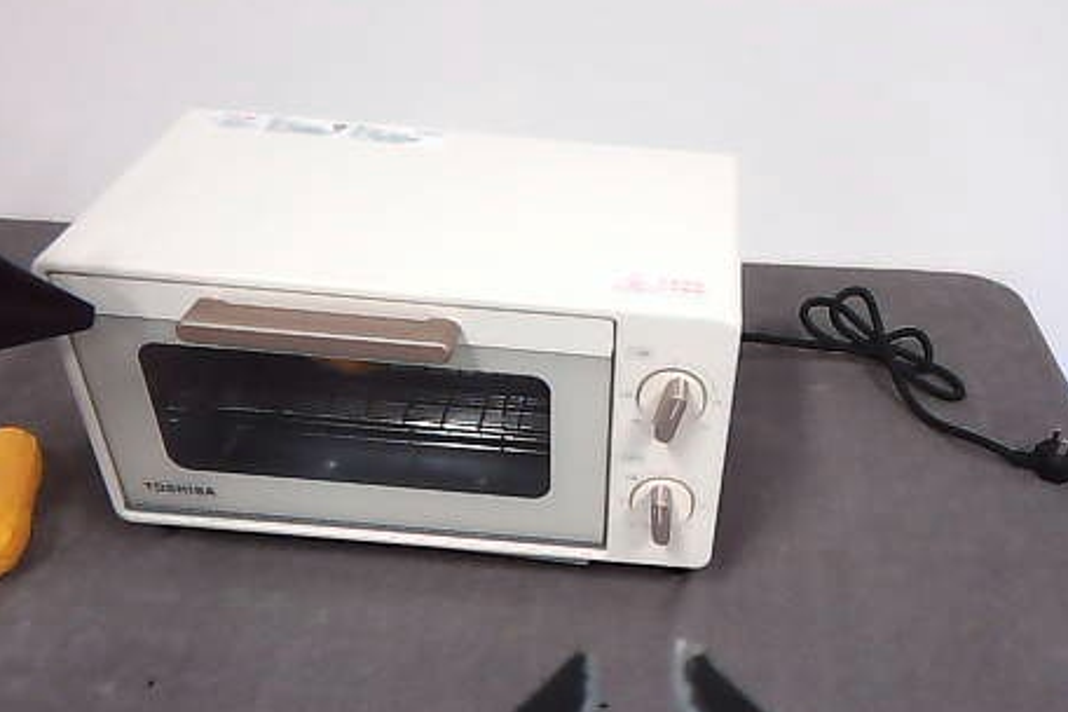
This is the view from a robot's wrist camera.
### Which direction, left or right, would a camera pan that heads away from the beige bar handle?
right

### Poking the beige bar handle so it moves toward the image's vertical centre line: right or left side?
left

